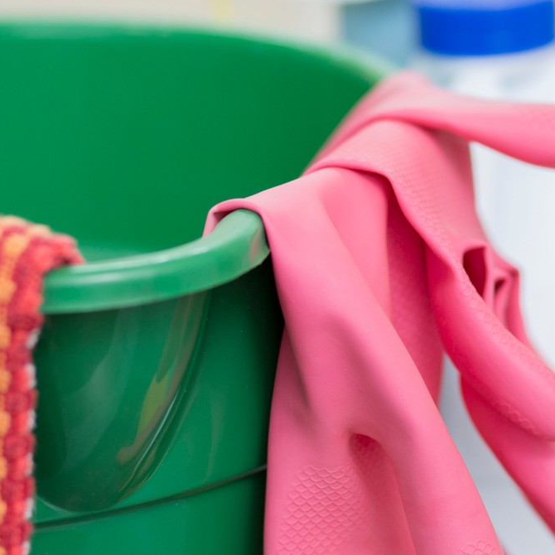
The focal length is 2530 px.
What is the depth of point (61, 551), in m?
0.57
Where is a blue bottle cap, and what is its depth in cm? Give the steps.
Position in the image: (486, 14)
Edge pixels: (417, 20), (553, 7)
Span in the image = sqrt((553 - 417)^2 + (20 - 7)^2) = 137 px
Physical span ≈ 4.1 cm
Depth = focal length * physical span / span in the image = 2530 * 4.1 / 137 = 75.7 cm
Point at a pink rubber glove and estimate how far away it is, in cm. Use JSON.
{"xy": [488, 281], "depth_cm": 62.0}
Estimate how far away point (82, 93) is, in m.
0.73
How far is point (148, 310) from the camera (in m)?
0.55
